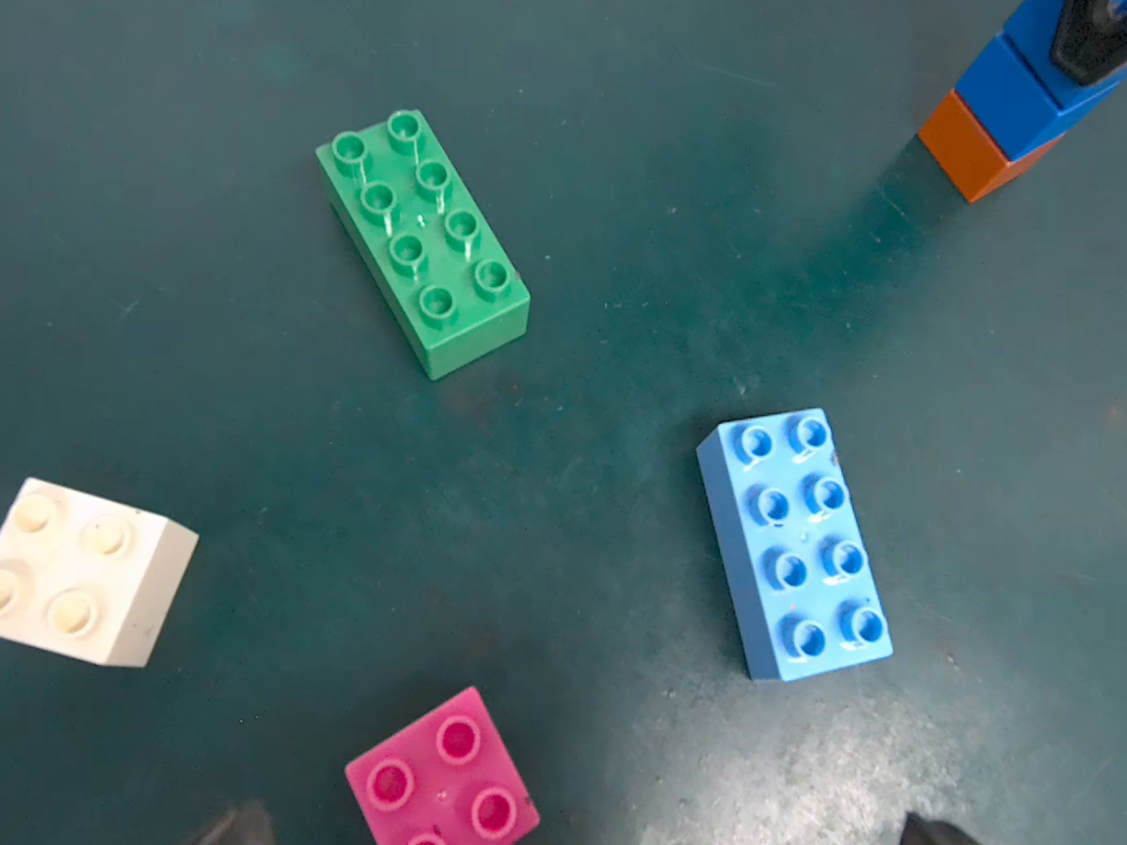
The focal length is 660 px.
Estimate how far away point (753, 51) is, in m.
0.229
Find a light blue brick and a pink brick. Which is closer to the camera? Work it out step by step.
Light blue brick: pixel (794, 551), depth ≈ 16.3 cm
Pink brick: pixel (440, 793), depth ≈ 14.0 cm
Comparison: 14.0 < 16.3
Closer: pink brick
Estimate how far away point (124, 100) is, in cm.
19.1
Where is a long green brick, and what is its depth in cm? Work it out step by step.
Pixel: (440, 265)
Opposite edges: (364, 129), (488, 351)
Size in pixels = √((488 − 364)² + (351 − 129)²) = 254 px
Actual size ≈ 6.6 cm
Depth = focal length × actual size ÷ size in pixels = 660 × 6.6 ÷ 254 = 17.1 cm
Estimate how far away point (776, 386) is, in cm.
19.8
